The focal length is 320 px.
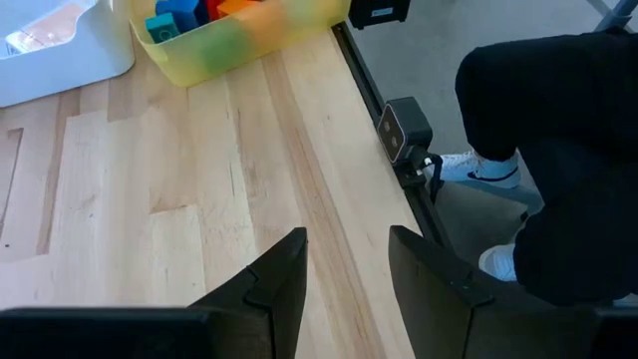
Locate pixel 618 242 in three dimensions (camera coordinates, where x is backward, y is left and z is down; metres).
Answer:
(-0.521, -0.484, 0.098)

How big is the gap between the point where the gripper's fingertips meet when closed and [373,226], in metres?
0.18

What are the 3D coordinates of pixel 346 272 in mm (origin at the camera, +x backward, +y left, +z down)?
(-265, -20, 74)

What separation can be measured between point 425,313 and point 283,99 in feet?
1.02

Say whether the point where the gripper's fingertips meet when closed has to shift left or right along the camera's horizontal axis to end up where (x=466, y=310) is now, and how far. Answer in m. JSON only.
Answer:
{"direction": "right", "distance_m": 0.017}

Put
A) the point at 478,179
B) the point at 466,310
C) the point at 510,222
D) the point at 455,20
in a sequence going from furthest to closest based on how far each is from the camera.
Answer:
the point at 455,20 > the point at 510,222 > the point at 478,179 > the point at 466,310

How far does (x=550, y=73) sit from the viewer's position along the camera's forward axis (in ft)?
2.09

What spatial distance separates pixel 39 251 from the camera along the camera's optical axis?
28.0 centimetres

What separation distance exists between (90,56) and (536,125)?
803 millimetres

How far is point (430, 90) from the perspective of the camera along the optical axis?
1.45m

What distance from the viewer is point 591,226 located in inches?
21.65

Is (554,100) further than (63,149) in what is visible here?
Yes

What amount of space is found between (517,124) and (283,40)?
0.60 meters

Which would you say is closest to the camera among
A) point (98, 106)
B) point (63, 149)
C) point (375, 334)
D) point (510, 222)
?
point (375, 334)

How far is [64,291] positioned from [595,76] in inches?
34.27

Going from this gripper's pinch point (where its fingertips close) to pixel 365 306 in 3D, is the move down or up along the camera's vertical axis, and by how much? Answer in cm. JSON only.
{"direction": "down", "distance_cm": 7.8}

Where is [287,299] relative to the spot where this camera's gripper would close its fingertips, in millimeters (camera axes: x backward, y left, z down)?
(37, 18, 7)

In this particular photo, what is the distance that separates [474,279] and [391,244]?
0.04m

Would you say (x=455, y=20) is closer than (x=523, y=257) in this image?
No

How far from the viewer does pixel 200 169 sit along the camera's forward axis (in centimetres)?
31.6

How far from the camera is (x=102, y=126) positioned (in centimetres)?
34.4

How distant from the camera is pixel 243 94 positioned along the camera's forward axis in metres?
0.36

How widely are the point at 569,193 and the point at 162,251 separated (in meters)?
0.71

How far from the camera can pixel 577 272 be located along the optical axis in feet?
1.78

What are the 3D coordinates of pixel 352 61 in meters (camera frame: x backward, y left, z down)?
(-0.379, -0.036, -0.143)

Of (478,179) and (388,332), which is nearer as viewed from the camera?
(388,332)

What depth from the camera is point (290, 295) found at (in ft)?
0.25
